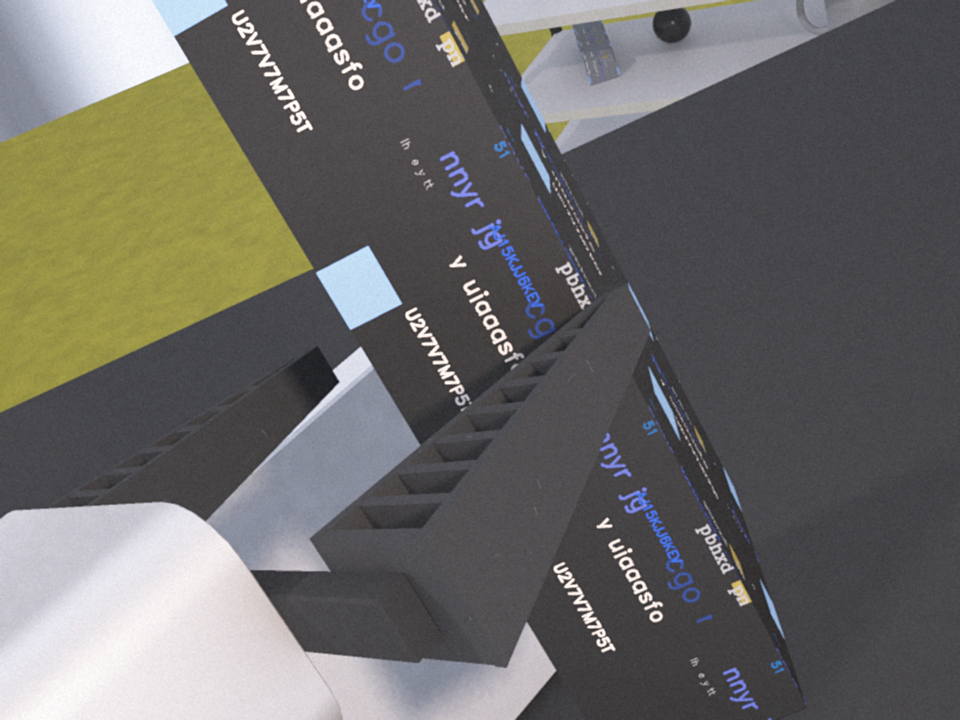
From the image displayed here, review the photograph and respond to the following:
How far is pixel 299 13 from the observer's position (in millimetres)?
199

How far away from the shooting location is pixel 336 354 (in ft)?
2.560

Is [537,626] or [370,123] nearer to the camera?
[370,123]

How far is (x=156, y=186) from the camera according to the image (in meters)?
3.766

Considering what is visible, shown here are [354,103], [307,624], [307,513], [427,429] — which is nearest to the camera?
[307,624]

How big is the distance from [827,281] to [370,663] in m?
0.366

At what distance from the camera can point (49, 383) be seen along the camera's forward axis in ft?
9.559

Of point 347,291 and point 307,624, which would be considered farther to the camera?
point 347,291

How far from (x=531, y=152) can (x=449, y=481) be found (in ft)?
0.268

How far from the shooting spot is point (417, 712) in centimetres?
45.2

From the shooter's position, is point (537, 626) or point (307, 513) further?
point (307, 513)

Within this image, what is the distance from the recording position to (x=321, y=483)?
0.401 metres

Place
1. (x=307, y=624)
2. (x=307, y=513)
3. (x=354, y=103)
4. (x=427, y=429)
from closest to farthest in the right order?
(x=307, y=624) → (x=354, y=103) → (x=427, y=429) → (x=307, y=513)

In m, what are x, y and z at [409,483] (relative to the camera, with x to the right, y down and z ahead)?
(-0.010, 0.017, 0.180)

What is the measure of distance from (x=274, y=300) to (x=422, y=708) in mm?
460

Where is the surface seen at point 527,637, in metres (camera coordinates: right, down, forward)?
(0.018, 0.106, 0.491)

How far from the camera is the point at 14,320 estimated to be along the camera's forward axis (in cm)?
327.1

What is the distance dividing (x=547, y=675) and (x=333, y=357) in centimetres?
32.2

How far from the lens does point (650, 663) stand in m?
0.241

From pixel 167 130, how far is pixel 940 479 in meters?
3.907

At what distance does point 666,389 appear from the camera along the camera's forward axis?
27.2cm

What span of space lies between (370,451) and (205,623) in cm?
24.6

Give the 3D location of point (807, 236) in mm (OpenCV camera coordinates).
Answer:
(185, -70, 727)
